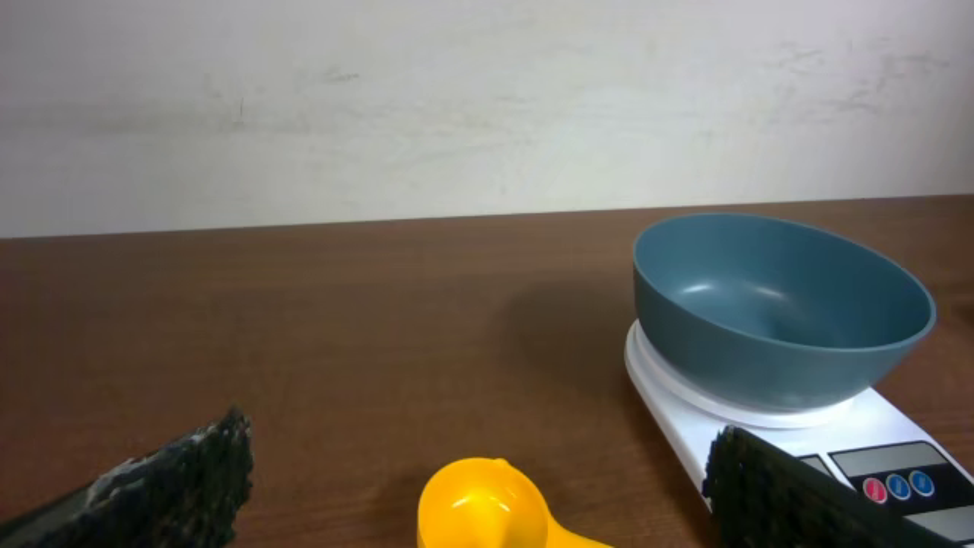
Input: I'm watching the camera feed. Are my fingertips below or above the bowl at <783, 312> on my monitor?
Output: below
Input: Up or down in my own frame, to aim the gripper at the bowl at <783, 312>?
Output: down
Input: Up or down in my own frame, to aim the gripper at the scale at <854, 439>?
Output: down
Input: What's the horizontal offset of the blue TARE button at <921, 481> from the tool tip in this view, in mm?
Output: right: 241
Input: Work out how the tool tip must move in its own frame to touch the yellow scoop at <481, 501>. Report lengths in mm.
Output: left: 3, down: 143, forward: 105
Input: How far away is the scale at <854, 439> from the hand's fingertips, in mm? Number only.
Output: 304
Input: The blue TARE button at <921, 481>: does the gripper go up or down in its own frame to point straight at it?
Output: down
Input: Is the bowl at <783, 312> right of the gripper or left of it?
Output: right
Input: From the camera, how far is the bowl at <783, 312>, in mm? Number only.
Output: 369
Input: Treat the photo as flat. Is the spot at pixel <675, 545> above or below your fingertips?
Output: below
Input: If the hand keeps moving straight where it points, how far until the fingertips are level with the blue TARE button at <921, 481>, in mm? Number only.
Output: 124
